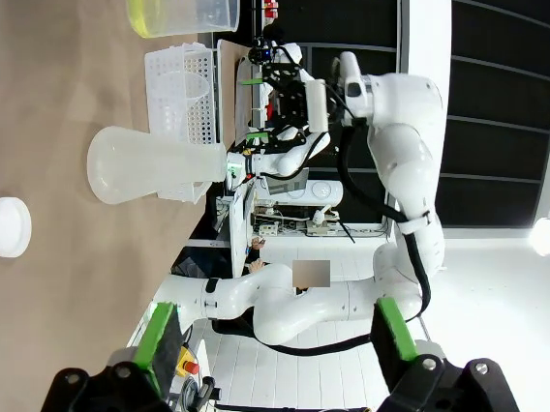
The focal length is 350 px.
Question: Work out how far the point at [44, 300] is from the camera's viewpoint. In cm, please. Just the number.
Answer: 29.6

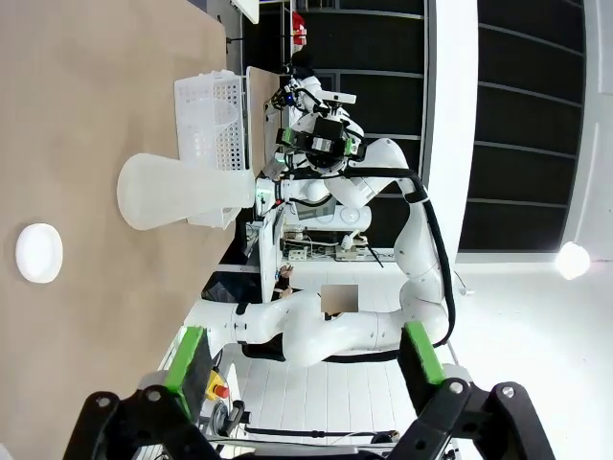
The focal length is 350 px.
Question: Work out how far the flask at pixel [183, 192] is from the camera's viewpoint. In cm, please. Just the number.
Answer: 40.2

